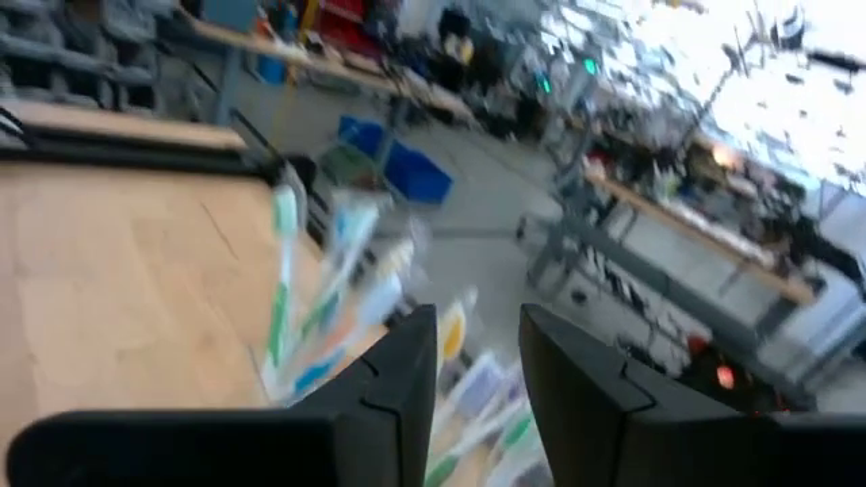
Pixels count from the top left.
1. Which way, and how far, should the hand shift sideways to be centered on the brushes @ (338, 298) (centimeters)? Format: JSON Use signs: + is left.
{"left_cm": 7.5}
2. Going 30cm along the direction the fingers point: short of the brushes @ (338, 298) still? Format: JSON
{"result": false}
